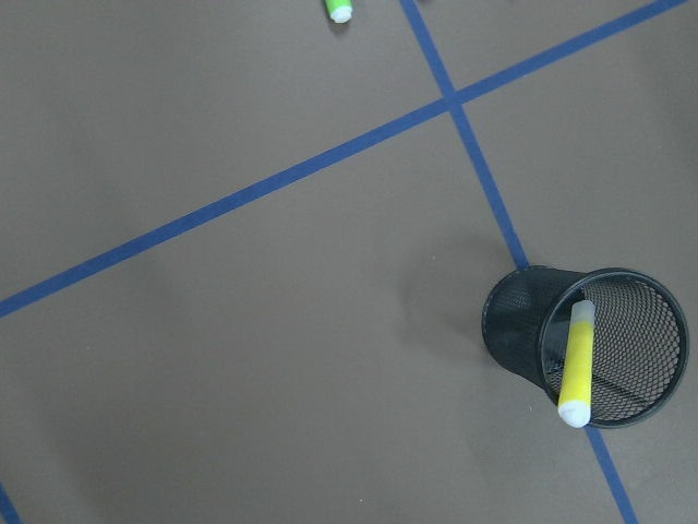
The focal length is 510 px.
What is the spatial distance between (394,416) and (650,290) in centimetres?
18.9

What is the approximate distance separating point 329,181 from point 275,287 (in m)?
0.084

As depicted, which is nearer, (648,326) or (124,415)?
(648,326)

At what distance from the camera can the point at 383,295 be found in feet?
1.202

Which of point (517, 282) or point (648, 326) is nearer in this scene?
point (648, 326)

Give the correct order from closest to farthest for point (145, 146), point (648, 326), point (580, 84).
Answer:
point (648, 326) < point (145, 146) < point (580, 84)

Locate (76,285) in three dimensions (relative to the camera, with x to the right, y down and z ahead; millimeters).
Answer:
(-187, 14, 348)

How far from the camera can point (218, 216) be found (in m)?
0.354

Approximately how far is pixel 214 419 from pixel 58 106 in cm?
24.0

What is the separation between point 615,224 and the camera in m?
0.380

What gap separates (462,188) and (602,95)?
0.126 metres

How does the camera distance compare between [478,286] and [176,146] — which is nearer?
[176,146]

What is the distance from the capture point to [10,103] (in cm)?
33.8

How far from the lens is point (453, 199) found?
14.48 inches

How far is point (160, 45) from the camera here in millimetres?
345

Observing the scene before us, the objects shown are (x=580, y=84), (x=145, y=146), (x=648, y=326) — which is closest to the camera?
(x=648, y=326)

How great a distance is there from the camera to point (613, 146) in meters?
0.377

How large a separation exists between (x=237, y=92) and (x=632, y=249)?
1.023ft

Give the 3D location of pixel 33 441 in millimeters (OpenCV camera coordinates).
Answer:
(-220, 123, 350)

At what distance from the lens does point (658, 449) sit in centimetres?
39.2

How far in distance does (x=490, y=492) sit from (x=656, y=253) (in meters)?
0.220

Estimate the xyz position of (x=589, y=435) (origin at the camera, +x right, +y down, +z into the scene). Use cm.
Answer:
(18.4, 13.0, 38.6)

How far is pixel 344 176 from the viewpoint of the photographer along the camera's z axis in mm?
360
